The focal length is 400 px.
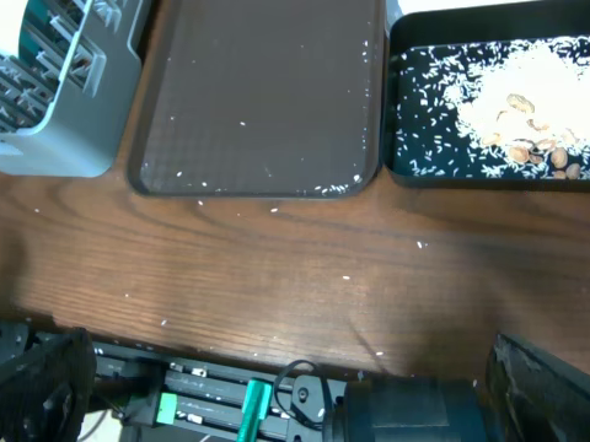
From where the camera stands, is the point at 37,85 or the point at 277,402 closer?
the point at 277,402

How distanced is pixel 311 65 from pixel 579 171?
0.290 metres

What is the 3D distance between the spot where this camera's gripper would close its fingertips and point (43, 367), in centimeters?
5.1

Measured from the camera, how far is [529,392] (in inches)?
3.16

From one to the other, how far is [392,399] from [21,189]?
0.545 m

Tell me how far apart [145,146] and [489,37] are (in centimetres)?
40.6

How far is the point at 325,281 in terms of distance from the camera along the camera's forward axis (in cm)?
38.2

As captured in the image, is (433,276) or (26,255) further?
(26,255)

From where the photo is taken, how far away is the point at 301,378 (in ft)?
1.136

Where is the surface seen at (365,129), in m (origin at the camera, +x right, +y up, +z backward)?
(0.074, 0.096, -0.420)

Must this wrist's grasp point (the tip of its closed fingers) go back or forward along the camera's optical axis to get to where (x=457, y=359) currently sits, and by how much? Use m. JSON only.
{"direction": "forward", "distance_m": 0.238}

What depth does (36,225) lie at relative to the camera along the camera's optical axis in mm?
500

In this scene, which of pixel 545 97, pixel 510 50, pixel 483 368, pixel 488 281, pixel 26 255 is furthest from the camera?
pixel 26 255

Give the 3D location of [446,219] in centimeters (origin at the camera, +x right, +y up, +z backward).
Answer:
(13.9, 0.2, -37.0)

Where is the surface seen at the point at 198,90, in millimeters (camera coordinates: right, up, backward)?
(-121, 165, -497)

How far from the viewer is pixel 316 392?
338mm

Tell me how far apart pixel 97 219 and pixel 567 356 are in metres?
0.492

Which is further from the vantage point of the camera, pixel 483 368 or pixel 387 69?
pixel 387 69

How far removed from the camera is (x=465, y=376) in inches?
12.85

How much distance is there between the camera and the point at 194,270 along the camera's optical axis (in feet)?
1.381

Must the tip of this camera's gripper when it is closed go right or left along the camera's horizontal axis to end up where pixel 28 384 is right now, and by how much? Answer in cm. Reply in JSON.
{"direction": "left", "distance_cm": 4.7}

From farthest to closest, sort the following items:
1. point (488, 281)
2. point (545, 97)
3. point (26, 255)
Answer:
point (26, 255)
point (545, 97)
point (488, 281)

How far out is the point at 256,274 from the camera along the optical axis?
402 millimetres

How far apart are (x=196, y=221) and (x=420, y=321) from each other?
25.2cm

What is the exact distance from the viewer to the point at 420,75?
1.384 feet

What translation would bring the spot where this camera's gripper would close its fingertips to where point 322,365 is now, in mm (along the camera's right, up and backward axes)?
(27, -95, -264)

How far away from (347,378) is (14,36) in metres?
0.553
